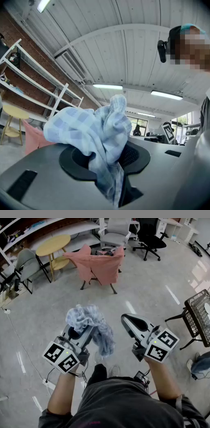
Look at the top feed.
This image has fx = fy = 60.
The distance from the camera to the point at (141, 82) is 2.0 m.
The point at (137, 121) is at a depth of 5.4 m.
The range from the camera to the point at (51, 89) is 1.9 m.
